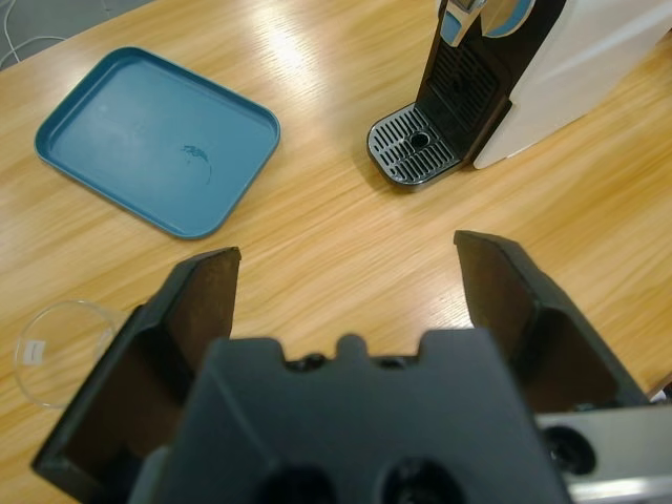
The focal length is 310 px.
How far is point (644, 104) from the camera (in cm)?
36.6
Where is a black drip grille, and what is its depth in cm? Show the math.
Location: (412, 152)
Opposite edges: (387, 117), (429, 179)
Span in pixels = √((429 - 387)² + (179 - 117)²) = 75 px
Real span ≈ 8.0 cm
Distance from the camera = focal length · real span / span in pixels = 310 · 8.0 / 75 = 33.1 cm
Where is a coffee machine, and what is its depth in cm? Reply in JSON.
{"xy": [517, 68], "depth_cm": 21.2}
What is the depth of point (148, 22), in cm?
38.3
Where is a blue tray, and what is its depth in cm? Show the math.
Location: (166, 142)
Opposite edges: (120, 204), (193, 73)
Span in pixels = √((193 - 120)² + (204 - 73)²) = 150 px
Real span ≈ 17.2 cm
Distance from the camera = focal length · real span / span in pixels = 310 · 17.2 / 150 = 35.5 cm
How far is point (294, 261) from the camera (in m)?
0.312
